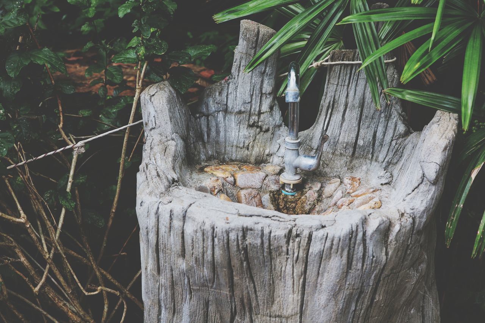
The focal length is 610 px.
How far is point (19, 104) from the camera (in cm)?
157.1
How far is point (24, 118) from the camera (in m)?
1.581
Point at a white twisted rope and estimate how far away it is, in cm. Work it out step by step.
Position in the image: (75, 146)
Edges: (7, 168), (142, 120)
Span in the image = √((142 − 7)² + (168 − 120)²) = 143 px
Actual span ≈ 35.9 cm
Depth = focal length × actual span / span in the image = 610 × 35.9 / 143 = 153.1 cm
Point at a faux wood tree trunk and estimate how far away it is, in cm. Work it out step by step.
Position in the image: (277, 243)
Edges: (136, 195), (430, 214)
Span in the image = √((430 − 136)² + (214 − 195)²) = 295 px
Actual span ≈ 61.1 cm
Depth = focal length × actual span / span in the image = 610 × 61.1 / 295 = 126.3 cm
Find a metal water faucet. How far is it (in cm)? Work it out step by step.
Position in the image: (294, 138)
Edges: (294, 61), (296, 192)
Span in the image = √((296 − 294)² + (192 − 61)²) = 131 px
Actual span ≈ 30.5 cm
Depth = focal length × actual span / span in the image = 610 × 30.5 / 131 = 142.0 cm
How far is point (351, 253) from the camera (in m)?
1.177
